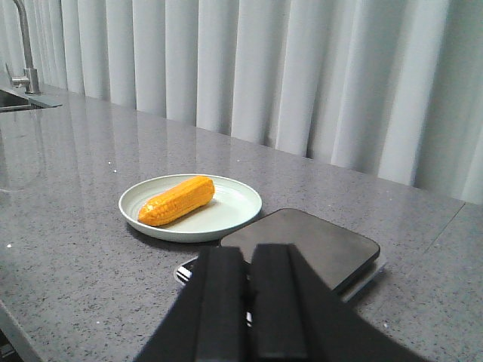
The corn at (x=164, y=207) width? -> 4.3cm
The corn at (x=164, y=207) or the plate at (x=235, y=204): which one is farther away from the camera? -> the plate
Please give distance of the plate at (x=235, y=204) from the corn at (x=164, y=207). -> 12.3cm
